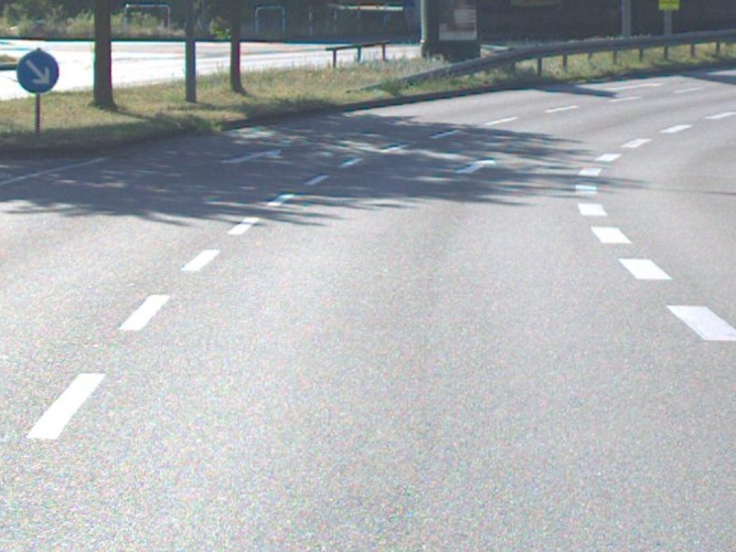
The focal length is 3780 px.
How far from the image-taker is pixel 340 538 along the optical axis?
39.8 ft

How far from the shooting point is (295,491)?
1354 centimetres

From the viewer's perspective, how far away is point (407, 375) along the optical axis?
18.6 meters

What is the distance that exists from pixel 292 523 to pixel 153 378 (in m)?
5.65

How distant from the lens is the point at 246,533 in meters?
12.4

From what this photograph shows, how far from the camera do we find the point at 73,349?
1946 centimetres

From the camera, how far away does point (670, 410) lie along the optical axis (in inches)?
667

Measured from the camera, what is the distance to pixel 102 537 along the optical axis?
12157 millimetres

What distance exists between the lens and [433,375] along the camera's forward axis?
18.6 m

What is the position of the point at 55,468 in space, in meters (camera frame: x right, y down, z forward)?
(-1.16, 0.71, 14.11)

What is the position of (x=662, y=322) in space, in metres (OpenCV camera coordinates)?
(1.75, 0.27, 22.46)

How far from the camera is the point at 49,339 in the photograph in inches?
796

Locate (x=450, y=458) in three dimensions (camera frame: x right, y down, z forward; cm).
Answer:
(32, 71, 1480)

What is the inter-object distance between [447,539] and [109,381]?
19.1 ft

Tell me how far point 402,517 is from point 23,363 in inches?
239
